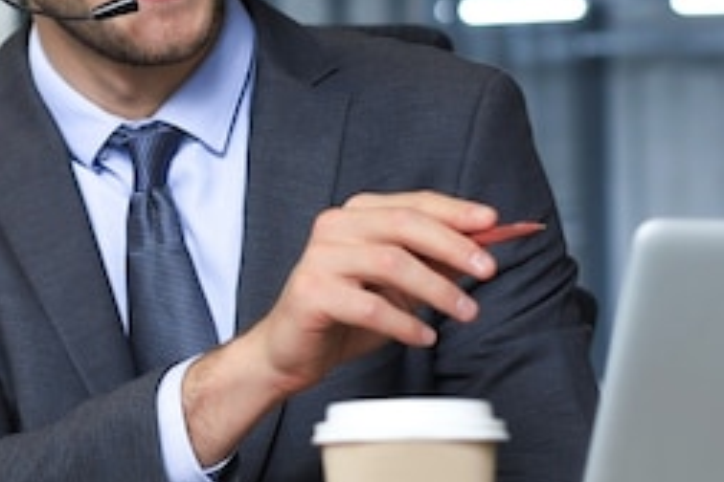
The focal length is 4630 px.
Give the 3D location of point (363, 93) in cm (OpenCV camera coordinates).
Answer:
(0, -11, 338)

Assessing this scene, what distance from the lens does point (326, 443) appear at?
204 cm

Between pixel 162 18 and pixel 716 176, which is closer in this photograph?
pixel 162 18

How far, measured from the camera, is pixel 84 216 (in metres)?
3.22

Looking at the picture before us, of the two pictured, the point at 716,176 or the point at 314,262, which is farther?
the point at 716,176

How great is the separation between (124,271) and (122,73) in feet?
0.72

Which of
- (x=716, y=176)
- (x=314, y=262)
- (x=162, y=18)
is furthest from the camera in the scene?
(x=716, y=176)

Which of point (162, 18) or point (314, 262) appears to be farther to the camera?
point (162, 18)

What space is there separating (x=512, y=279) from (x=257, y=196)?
0.21 meters

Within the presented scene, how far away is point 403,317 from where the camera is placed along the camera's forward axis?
2.24m

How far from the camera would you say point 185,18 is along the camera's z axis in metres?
3.32

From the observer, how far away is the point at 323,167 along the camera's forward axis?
3.27 metres

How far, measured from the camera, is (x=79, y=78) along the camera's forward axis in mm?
3444

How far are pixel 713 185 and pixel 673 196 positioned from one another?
0.92 ft

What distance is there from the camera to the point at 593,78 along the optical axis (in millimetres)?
20112

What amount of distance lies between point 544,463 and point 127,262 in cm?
42

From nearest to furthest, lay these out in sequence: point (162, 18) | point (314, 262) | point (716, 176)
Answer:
point (314, 262), point (162, 18), point (716, 176)

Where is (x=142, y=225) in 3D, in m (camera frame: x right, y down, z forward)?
(-0.15, -0.01, 3.26)

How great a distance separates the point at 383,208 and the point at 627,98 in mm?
17595

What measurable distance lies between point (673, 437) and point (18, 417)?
1.25 metres

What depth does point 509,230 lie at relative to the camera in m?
2.22

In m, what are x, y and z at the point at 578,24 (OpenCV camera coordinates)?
(0.91, -0.91, 19.44)

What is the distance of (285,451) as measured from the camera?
3.09 meters
